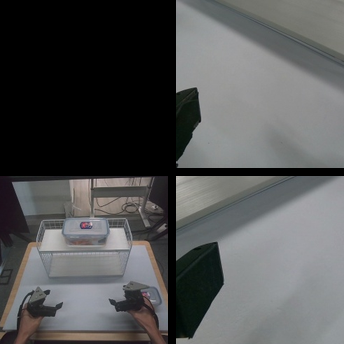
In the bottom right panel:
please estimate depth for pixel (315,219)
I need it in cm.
about 22.6 centimeters
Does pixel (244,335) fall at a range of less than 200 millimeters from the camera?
yes
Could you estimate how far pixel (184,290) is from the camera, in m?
about 0.074 meters
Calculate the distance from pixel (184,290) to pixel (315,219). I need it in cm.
about 19.3 centimeters
